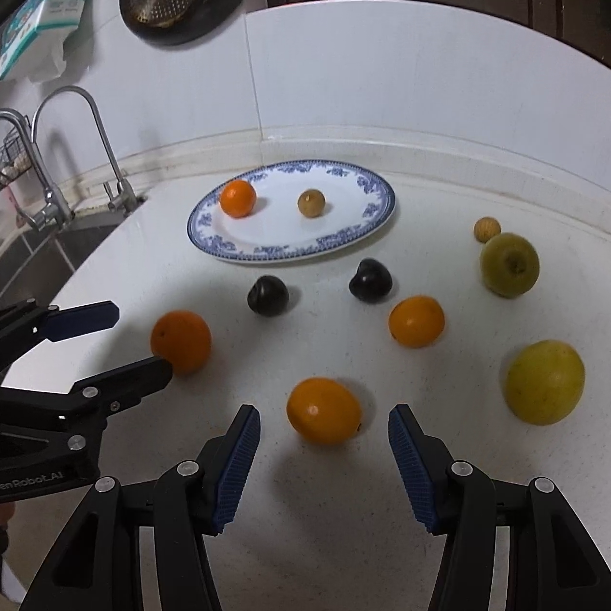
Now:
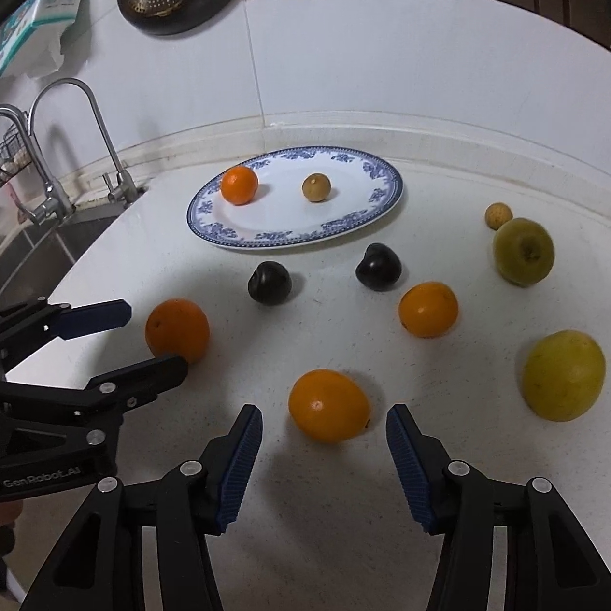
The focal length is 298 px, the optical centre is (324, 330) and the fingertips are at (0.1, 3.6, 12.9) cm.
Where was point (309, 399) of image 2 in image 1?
[306, 404]
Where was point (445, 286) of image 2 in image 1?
[433, 300]
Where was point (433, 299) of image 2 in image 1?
[421, 311]
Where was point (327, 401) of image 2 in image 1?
[322, 407]
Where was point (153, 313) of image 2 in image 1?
[158, 324]
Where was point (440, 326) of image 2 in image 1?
[427, 337]
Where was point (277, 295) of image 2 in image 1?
[275, 307]
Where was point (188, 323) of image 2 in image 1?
[191, 333]
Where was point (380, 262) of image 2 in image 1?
[372, 277]
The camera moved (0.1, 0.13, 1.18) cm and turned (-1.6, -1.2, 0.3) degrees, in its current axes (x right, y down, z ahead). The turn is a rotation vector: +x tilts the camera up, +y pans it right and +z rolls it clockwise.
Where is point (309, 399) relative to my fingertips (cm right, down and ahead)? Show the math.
Same point in image 1: (306, 404)
Lens distortion: small
Without the rotation = (306, 404) rotated by (1.6, 1.2, -0.3) degrees = (313, 395)
Shift in x = 313 - 309 = 4 px, too small to triangulate
Estimated depth: about 12.4 cm
Right of the camera = (x - centre x) * depth / focal length = (309 - 324) * 12.4 / 298 = -0.6 cm
Down from the camera = (y - centre y) * depth / focal length = (399 - 330) * 12.4 / 298 = 2.9 cm
Offset = (right, down, depth) - fingertips = (-0.6, 2.9, 12.4) - (0.1, 3.6, 12.9) = (-0.7, -0.7, -0.5) cm
Between the fingers? yes
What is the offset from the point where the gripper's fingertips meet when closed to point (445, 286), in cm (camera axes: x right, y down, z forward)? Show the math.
Same point in image 1: (433, 300)
Lens distortion: small
Without the rotation = (433, 300) rotated by (1.6, 1.2, -0.3) degrees = (440, 291)
Shift in x = 440 - 445 = -5 px, too small to triangulate
Estimated depth: about 15.5 cm
Right of the camera: about 6.7 cm
Down from the camera: about -2.4 cm
Offset = (right, down, depth) - fingertips = (6.7, -2.4, 15.5) - (0.1, 3.6, 12.9) = (6.6, -6.0, 2.6) cm
Between the fingers? no
